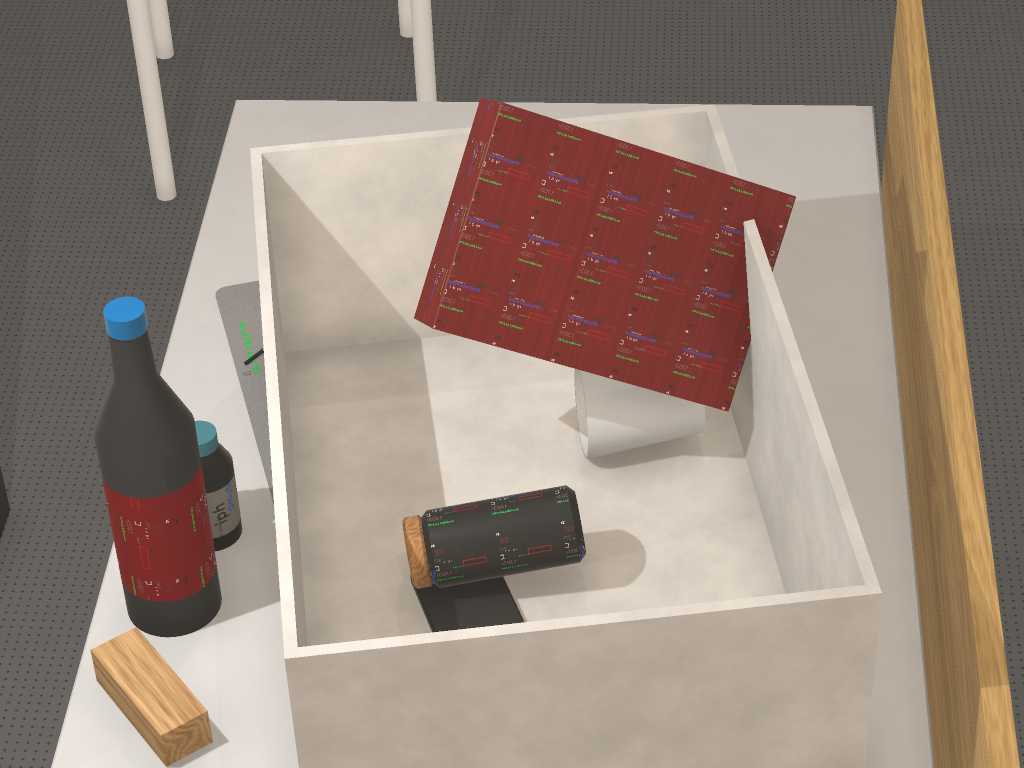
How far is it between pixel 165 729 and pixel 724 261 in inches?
22.71

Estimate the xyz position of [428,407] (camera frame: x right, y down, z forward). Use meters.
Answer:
(-0.073, 0.021, 2.091)

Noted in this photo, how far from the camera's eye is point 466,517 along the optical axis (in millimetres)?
1874

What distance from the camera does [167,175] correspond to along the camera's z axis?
3371mm

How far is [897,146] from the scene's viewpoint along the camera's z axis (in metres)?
2.341

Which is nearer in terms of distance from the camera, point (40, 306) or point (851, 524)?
point (851, 524)

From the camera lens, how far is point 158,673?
71.39 inches

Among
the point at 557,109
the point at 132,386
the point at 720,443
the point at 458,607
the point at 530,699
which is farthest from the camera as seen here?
the point at 557,109

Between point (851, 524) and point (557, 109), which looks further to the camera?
point (557, 109)

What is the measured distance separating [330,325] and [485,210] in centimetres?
33.5

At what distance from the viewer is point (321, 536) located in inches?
77.52

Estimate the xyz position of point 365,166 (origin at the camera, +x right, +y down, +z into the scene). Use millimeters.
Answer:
(-125, -186, 2039)

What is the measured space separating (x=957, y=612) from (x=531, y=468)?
0.413m

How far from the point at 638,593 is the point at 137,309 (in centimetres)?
46.9

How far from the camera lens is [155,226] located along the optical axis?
3.349 m

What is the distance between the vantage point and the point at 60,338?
316.2 cm

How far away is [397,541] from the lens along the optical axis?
1.962 meters

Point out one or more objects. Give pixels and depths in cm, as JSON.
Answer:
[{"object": "jar", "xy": [494, 537], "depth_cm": 186.6}, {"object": "cup", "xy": [629, 415], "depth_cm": 198.5}]
